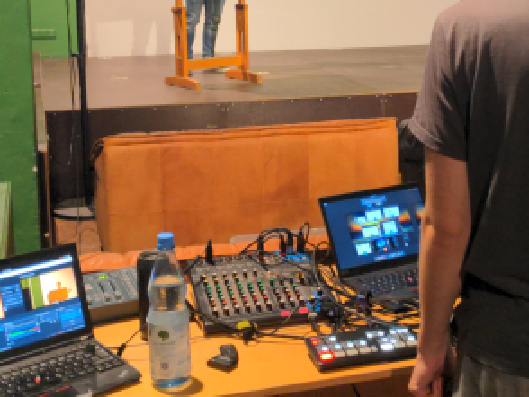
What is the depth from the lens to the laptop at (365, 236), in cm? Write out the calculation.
Edge pixels: (379, 188), (379, 303)
Actual span across the line of sight ~ 28.3 cm
Span in the image = 303 - 188 = 115 px
Focal length ~ 810 px
Distance = focal length * actual span / span in the image = 810 * 28.3 / 115 = 199.3 cm
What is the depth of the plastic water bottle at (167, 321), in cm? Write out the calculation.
Edge pixels: (165, 231), (169, 390)
Actual span across the line of sight ~ 29.3 cm
Span in the image = sqrt((169 - 165)**2 + (390 - 231)**2) = 159 px
Distance = focal length * actual span / span in the image = 810 * 29.3 / 159 = 149.3 cm
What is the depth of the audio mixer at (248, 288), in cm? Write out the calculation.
Edge pixels: (194, 301), (322, 284)
Actual span across the line of sight ~ 29.6 cm
Span in the image = sqrt((322 - 194)**2 + (301 - 284)**2) = 129 px
Distance = focal length * actual span / span in the image = 810 * 29.6 / 129 = 185.9 cm
